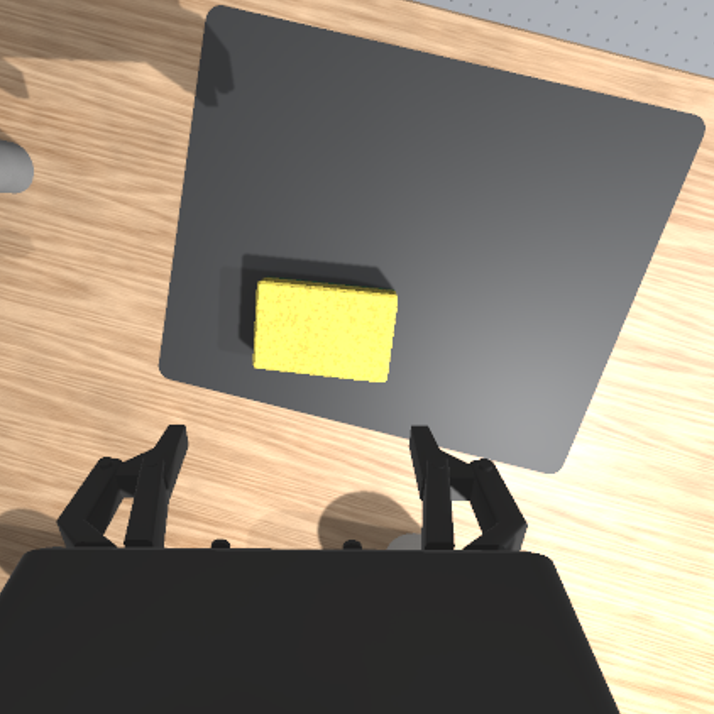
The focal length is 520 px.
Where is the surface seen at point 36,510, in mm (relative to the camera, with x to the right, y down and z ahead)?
(-294, 140, 450)

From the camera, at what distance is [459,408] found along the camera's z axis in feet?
1.359

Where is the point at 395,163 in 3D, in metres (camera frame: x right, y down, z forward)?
(0.026, -0.134, 0.368)

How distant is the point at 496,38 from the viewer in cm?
34.8

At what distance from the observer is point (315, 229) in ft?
1.247

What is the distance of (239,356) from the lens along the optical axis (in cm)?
40.7

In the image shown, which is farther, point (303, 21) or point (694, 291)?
point (694, 291)

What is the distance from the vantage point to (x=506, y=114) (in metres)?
0.359

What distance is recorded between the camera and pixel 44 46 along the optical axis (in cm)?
35.1

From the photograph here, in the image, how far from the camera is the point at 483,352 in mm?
402

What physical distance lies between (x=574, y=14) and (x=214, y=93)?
2.694ft

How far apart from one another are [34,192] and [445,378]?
342 millimetres

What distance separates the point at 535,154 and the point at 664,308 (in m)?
0.144

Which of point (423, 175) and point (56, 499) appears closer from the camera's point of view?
point (423, 175)

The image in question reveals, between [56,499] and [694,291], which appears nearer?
[694,291]

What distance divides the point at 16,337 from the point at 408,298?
31.9cm

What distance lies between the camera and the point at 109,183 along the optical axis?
0.374 meters
